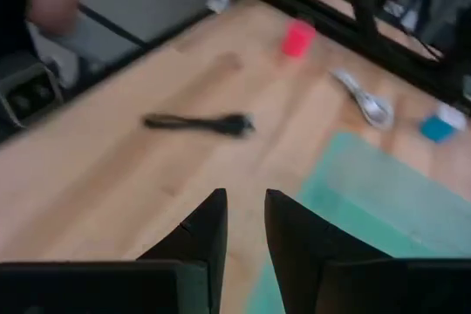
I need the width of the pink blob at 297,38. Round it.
Roughly 4 centimeters.
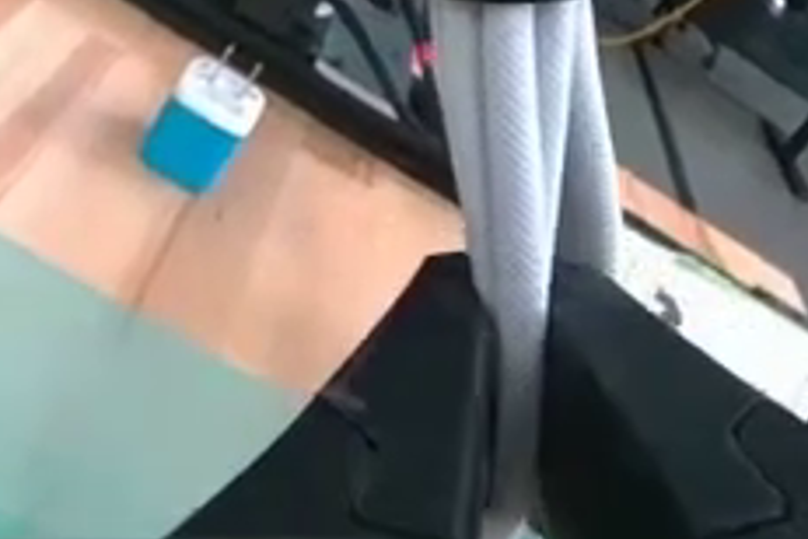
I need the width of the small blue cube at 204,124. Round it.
Roughly 3 centimeters.
